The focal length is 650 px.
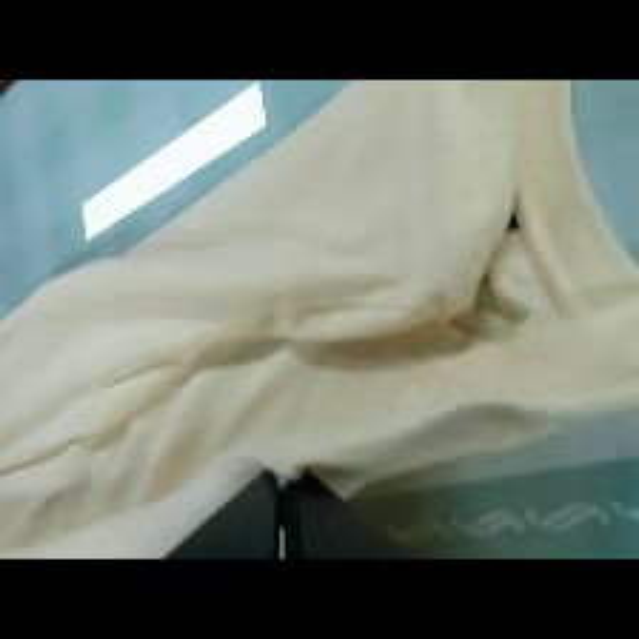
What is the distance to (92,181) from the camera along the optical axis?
1.560 feet

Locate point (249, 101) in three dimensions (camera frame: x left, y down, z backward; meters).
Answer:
(0.016, -0.149, -0.382)

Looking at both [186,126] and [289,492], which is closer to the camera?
[289,492]

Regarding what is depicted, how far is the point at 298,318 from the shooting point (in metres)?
0.317

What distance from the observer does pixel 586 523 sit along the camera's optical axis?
0.260m

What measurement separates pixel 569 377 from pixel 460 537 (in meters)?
0.086

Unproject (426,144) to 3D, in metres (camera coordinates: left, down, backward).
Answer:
(-0.069, -0.098, -0.301)

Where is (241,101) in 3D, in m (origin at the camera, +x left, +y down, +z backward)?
(0.021, -0.150, -0.386)

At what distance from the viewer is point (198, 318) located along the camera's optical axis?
0.351 m

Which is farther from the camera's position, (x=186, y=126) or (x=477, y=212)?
(x=186, y=126)

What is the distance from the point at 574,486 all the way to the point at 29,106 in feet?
1.603

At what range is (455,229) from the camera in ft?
0.945

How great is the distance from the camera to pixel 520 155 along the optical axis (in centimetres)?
27.8

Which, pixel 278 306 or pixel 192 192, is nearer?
pixel 278 306

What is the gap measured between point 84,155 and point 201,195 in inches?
5.29

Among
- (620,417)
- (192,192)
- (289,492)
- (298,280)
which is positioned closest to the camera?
(289,492)

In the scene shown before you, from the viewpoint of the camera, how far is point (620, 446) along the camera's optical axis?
0.829ft

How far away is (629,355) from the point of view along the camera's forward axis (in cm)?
25.0

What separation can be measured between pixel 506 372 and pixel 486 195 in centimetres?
7.7

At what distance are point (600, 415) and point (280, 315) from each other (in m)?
0.147

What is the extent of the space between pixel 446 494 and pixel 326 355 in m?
0.084

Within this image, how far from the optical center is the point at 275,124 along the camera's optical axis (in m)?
0.368

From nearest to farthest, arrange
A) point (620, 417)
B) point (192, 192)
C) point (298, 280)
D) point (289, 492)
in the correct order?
1. point (289, 492)
2. point (620, 417)
3. point (298, 280)
4. point (192, 192)
